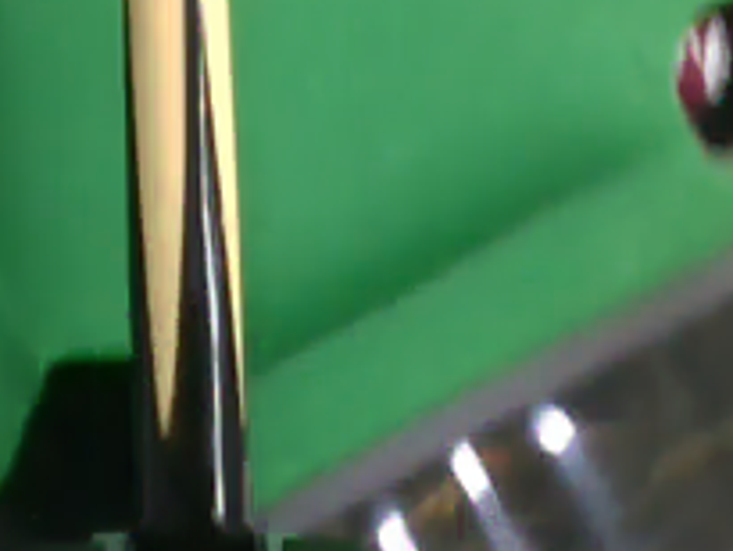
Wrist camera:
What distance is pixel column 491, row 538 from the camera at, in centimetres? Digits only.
39.2
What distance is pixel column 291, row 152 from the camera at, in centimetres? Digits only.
30.4
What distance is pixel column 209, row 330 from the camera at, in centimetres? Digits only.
16.5
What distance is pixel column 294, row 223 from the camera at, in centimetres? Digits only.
30.6
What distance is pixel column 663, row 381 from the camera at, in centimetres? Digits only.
39.0
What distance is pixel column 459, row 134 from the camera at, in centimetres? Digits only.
30.6
